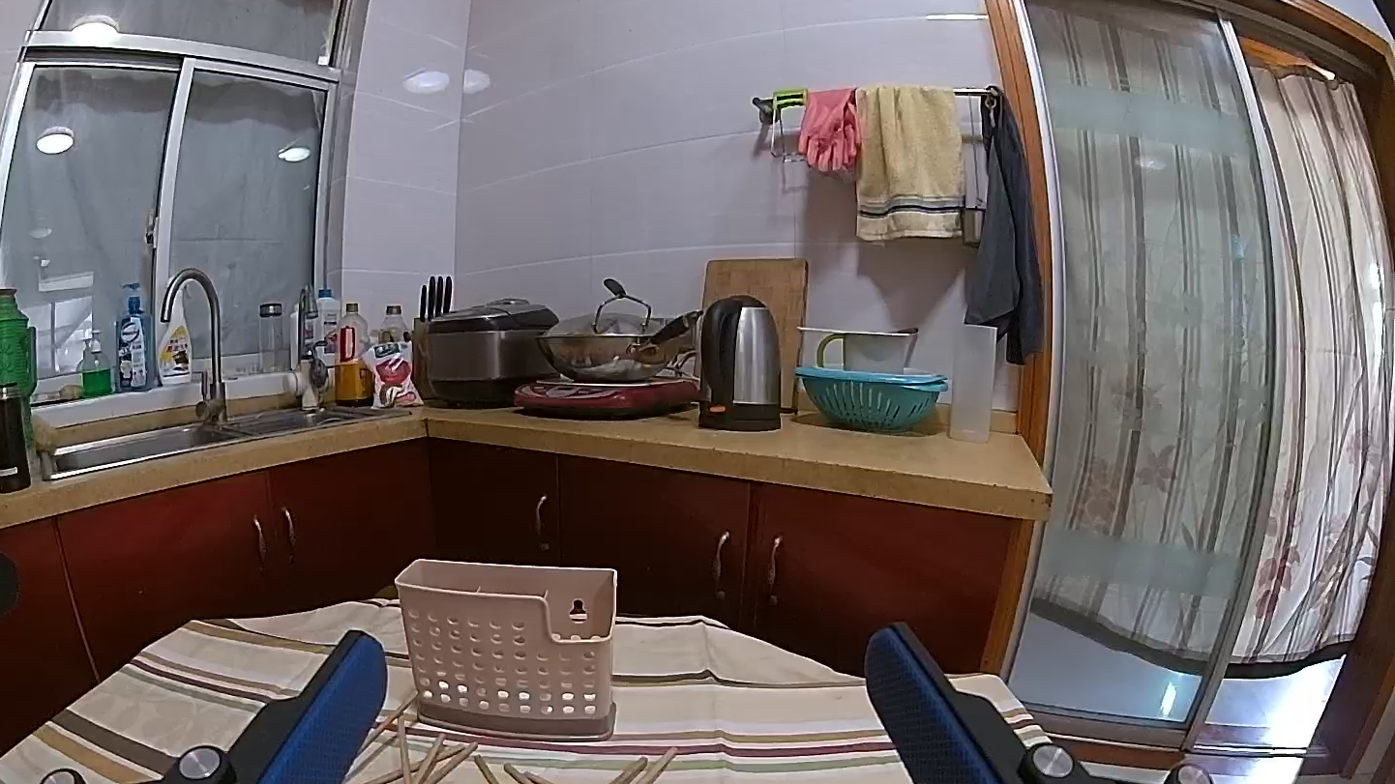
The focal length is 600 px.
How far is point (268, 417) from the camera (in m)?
1.252
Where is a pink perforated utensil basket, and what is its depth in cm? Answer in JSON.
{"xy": [511, 645], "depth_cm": 46.9}
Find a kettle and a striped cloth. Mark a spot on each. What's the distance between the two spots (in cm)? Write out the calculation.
Kettle: at (742, 370), depth ≈ 97.8 cm
Striped cloth: at (785, 767), depth ≈ 44.6 cm
Difference in the image plane ≈ 42.4 cm
Depth difference = 97.8 - 44.6 = 53.2 cm
Straight-line distance = sqrt(difference in the image plane^2 + depth difference^2) = sqrt(42.4^2 + 53.2^2) = 68.0 cm
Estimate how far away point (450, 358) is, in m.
1.302
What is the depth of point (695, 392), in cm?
129.6
